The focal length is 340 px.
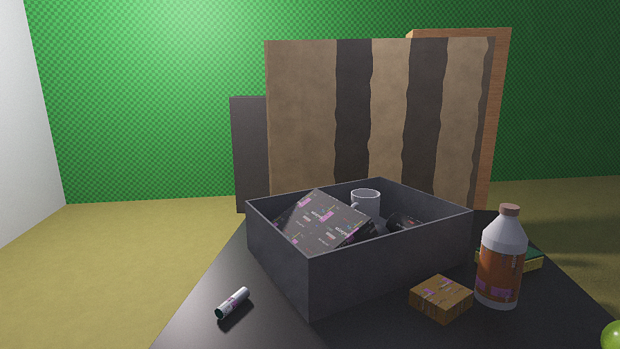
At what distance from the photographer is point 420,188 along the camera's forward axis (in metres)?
1.281

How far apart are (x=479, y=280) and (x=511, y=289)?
0.050 metres

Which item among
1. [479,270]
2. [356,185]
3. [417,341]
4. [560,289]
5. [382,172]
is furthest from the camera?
[382,172]

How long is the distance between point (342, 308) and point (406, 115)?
80.7cm

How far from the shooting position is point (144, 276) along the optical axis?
7.578ft

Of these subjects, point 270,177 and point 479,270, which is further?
point 270,177

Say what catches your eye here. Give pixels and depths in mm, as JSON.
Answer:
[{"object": "box", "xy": [441, 298], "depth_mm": 584}, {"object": "battery", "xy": [232, 302], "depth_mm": 596}, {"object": "bottle", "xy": [501, 260], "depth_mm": 580}]

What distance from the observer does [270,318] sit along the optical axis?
585 millimetres

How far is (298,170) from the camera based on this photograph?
4.316 ft

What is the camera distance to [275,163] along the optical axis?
4.326ft

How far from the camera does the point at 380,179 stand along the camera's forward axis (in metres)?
0.972

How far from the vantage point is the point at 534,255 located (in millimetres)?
717

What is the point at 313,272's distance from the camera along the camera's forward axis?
550 millimetres

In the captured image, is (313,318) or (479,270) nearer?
(313,318)

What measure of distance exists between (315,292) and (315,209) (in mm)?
235

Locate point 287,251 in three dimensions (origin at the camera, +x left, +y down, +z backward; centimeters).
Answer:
(4.0, 13.5, -60.7)

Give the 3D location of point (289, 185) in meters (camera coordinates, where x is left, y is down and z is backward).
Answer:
(0.079, 0.042, -1.336)

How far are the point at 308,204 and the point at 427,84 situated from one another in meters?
0.673
